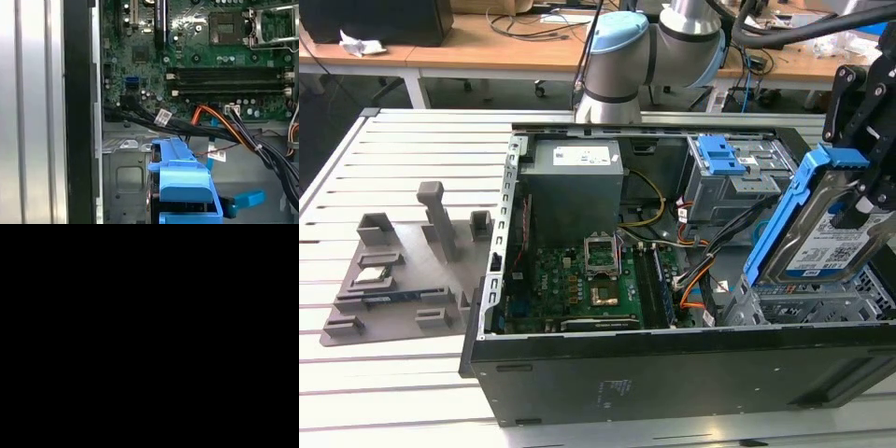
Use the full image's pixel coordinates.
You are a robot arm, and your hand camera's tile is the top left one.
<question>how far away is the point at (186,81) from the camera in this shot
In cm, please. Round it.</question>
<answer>39 cm.</answer>
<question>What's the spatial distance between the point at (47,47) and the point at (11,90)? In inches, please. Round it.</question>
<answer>3 in.</answer>
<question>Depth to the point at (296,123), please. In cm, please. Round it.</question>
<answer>38 cm.</answer>
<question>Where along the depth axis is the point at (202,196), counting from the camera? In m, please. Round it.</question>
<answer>0.11 m.</answer>
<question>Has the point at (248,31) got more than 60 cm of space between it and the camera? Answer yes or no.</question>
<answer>No.</answer>
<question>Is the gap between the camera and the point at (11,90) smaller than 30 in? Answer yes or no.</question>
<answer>Yes.</answer>
